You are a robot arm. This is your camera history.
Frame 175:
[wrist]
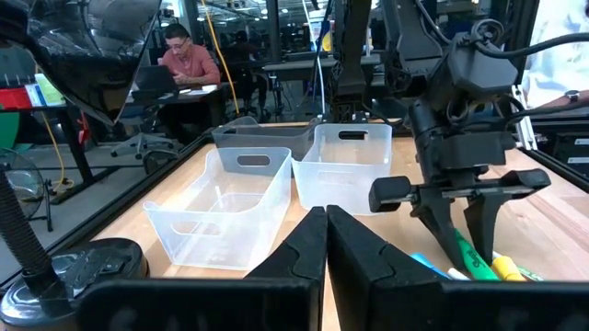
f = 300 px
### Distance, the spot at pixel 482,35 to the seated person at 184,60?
The actual distance between the spot at pixel 482,35 and the seated person at 184,60 is close to 226.1 centimetres.

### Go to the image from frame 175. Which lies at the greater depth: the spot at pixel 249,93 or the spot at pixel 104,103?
Of the spot at pixel 249,93 and the spot at pixel 104,103, the more remote from the camera is the spot at pixel 249,93.

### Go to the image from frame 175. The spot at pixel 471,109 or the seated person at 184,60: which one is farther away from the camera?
Out of the spot at pixel 471,109 and the seated person at 184,60, the one further from the camera is the seated person at 184,60.

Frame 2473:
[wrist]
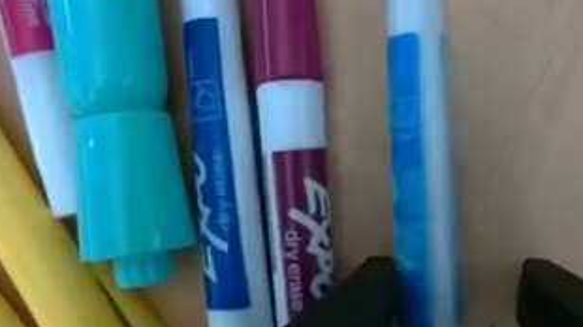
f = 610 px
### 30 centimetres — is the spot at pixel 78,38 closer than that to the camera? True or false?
True

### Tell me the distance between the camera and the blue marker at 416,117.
The range from the camera to the blue marker at 416,117 is 10.2 centimetres.

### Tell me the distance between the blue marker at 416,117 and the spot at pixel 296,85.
The spot at pixel 296,85 lies at a distance from the blue marker at 416,117 of about 2.1 centimetres.

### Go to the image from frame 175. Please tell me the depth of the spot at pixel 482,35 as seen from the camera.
The spot at pixel 482,35 sits 30.7 centimetres from the camera.

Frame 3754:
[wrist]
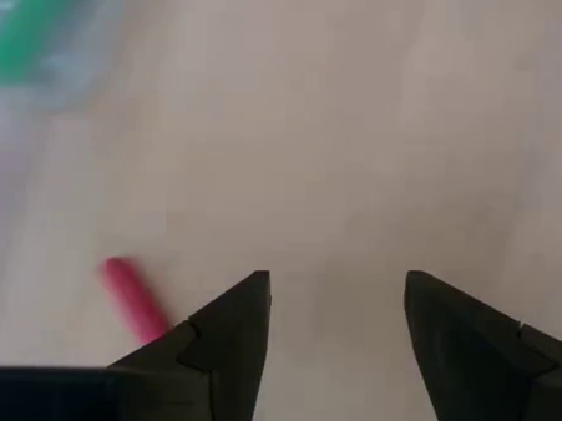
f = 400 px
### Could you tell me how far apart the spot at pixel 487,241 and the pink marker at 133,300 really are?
In the real scene, the spot at pixel 487,241 and the pink marker at 133,300 are separated by 13.1 centimetres, point to point.

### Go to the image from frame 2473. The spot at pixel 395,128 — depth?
The spot at pixel 395,128 appears at a camera distance of 10.4 centimetres.

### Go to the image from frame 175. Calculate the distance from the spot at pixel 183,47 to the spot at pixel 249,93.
Measured in 3D, the distance from the spot at pixel 183,47 to the spot at pixel 249,93 is 114.9 centimetres.

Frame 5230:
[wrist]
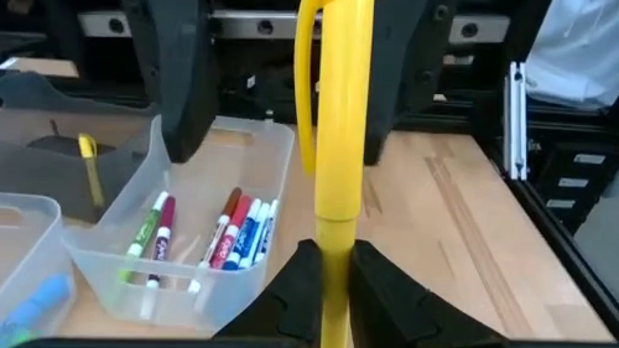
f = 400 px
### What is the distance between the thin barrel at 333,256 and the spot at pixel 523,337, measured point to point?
The vector from the thin barrel at 333,256 to the spot at pixel 523,337 has a length of 30.1 centimetres.

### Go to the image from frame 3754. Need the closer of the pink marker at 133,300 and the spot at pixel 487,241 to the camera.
Of the pink marker at 133,300 and the spot at pixel 487,241, the shallower in depth is the spot at pixel 487,241.

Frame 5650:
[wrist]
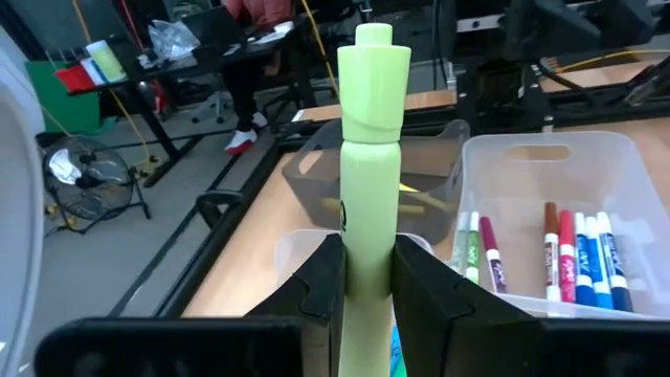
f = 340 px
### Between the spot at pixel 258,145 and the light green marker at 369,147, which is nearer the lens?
The light green marker at 369,147 and the spot at pixel 258,145 differ in depth, and the closer of them is the light green marker at 369,147.

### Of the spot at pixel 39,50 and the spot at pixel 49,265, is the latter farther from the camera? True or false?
False

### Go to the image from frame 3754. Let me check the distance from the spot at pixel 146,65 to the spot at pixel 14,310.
The 3D distance between the spot at pixel 146,65 and the spot at pixel 14,310 comes to 12.3 centimetres.

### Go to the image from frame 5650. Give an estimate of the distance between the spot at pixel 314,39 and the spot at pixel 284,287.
Between the spot at pixel 314,39 and the spot at pixel 284,287, the distance is 222.5 centimetres.

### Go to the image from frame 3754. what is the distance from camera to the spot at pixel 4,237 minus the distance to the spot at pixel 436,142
The spot at pixel 4,237 is more remote from the camera than the spot at pixel 436,142 by 4.9 centimetres.

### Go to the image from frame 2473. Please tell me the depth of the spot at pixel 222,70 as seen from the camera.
The camera is separated from the spot at pixel 222,70 by 10.7 centimetres.

